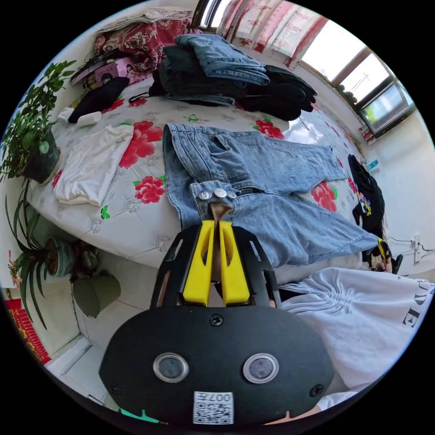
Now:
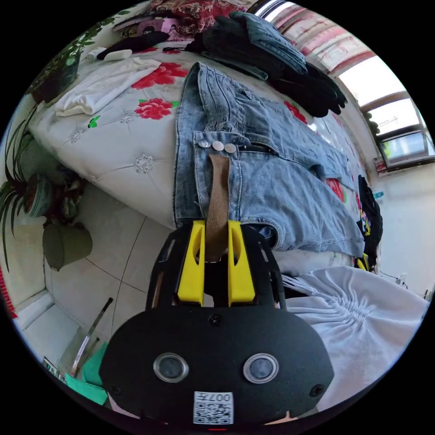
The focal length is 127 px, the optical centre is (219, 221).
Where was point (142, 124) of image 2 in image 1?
[148, 210]
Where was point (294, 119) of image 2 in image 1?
[268, 142]
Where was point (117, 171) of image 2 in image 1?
[145, 253]
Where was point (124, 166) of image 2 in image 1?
[149, 248]
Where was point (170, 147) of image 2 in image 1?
[176, 226]
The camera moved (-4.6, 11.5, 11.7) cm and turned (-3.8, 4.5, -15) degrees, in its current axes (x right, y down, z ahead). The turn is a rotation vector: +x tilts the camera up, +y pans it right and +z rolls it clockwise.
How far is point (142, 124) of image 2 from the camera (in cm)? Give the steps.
Match in image 1: (148, 210)
Lens distortion: too large to triangulate
Depth by eye ≈ 22.0 cm
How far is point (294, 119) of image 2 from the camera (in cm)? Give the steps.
Match in image 1: (268, 142)
Lens distortion: too large to triangulate
Depth by eye ≈ 42.1 cm
